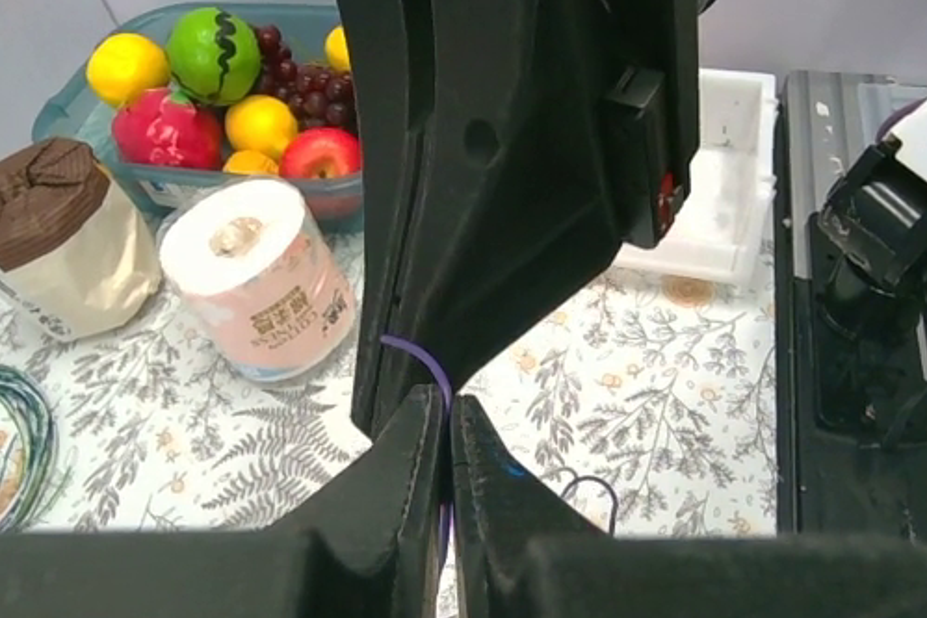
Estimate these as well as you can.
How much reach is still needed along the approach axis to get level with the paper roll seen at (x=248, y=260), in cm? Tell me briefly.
The paper roll seen at (x=248, y=260) is 25.4 cm ahead.
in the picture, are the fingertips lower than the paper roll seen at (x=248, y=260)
Yes.
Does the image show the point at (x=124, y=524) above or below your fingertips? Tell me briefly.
The point at (x=124, y=524) appears below the fingertips in the image.
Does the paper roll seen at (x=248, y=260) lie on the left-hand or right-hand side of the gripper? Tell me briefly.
Confirmed: left.
